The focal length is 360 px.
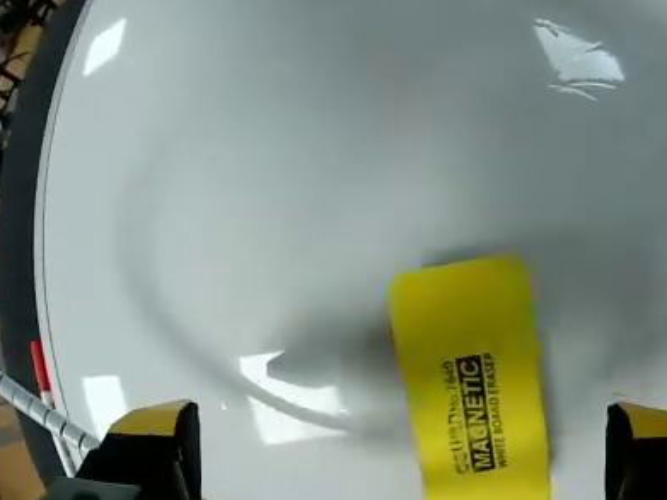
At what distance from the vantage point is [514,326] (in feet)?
0.353

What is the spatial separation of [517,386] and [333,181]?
4.35 inches

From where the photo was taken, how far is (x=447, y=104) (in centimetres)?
14.7

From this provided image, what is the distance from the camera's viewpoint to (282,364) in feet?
0.499

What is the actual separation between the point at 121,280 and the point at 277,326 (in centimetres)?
10.2

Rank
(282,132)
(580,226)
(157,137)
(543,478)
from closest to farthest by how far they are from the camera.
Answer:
(543,478), (580,226), (282,132), (157,137)

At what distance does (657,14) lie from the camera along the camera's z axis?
0.120 metres

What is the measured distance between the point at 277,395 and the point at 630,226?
178 millimetres

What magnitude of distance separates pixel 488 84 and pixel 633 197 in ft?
0.286

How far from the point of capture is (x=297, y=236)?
0.156 metres

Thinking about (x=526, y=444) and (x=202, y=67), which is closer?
(x=526, y=444)

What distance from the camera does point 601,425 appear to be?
0.373ft

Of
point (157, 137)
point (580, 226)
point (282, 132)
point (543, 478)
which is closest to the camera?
point (543, 478)

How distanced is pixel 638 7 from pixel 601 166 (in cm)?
13.4

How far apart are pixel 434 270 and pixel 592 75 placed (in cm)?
13.4

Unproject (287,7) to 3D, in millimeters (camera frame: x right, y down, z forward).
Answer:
(-34, -140, 176)

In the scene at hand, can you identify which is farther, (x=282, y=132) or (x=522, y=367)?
(x=282, y=132)

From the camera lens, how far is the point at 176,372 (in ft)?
0.543

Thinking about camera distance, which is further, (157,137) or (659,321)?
(157,137)

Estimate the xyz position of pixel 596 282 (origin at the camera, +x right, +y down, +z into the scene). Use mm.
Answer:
(110, 14, 122)

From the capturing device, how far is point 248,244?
0.530 ft

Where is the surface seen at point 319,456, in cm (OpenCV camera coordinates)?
(-1.0, 9.2, 14.4)

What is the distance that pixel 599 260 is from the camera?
12.3cm
